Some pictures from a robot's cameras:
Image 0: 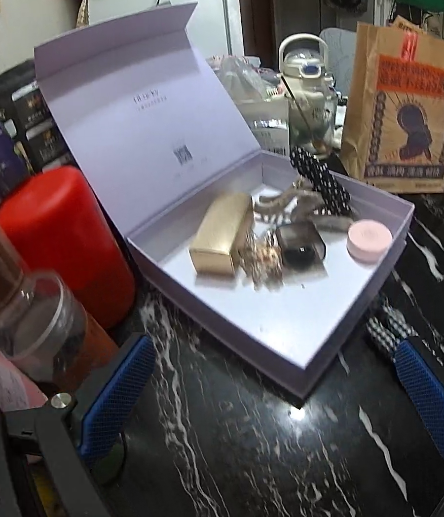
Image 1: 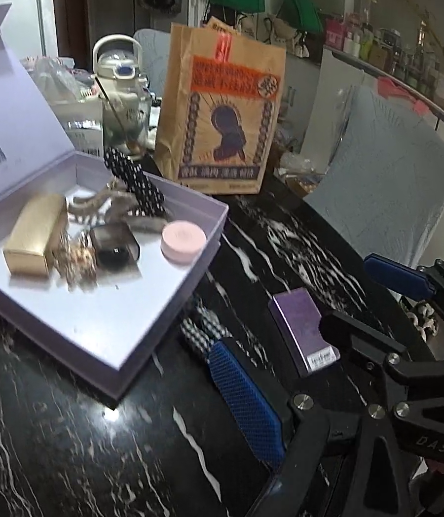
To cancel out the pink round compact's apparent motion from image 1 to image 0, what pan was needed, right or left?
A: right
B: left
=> A
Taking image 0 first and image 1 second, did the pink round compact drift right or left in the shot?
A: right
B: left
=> B
